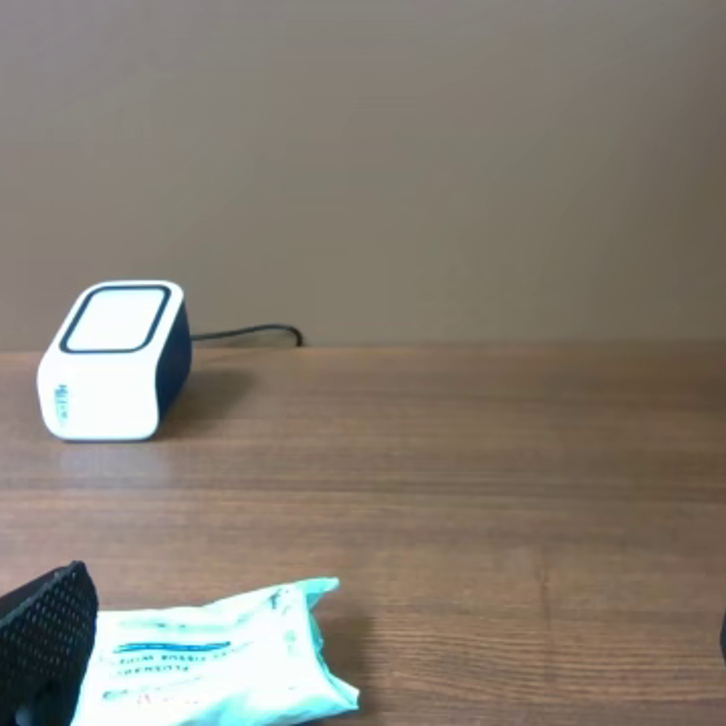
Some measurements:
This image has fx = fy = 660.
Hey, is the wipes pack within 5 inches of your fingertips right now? No
